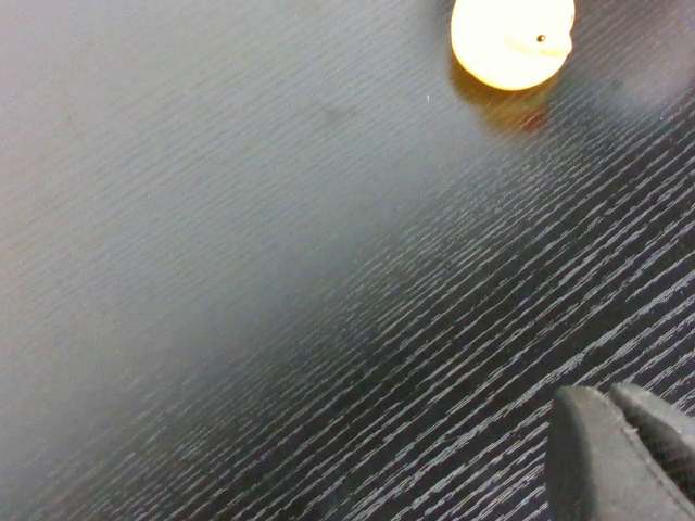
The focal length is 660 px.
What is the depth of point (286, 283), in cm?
25.8
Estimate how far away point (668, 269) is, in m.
0.246
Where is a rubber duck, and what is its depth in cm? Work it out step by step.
Location: (513, 43)
Edge pixels: (452, 45), (571, 45)
Span in the image = 571 − 452 = 119 px
True span ≈ 5.0 cm
Depth = focal length × true span / span in the image = 660 × 5.0 / 119 = 27.7 cm
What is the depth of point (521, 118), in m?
0.275
